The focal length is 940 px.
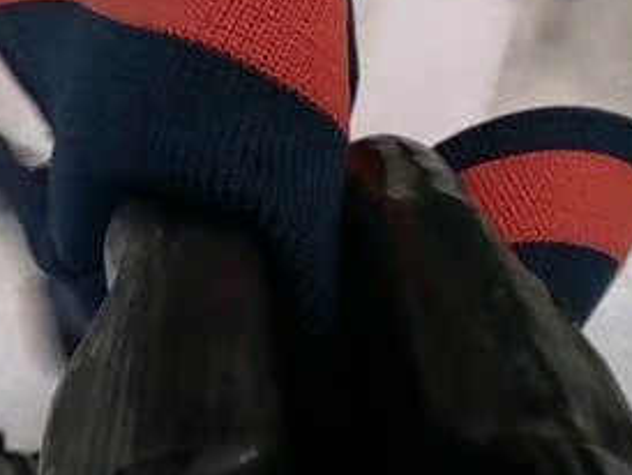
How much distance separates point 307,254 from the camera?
0.07 metres

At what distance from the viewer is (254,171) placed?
6.8 cm

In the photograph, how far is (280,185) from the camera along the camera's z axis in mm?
68

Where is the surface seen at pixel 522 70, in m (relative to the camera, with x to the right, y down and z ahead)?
(0.169, -0.139, 0.793)

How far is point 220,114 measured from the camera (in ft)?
0.23

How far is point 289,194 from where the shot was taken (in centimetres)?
6.8

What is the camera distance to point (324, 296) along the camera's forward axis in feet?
0.23

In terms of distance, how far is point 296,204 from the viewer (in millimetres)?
69

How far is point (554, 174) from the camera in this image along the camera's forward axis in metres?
0.10

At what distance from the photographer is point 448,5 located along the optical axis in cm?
79.9
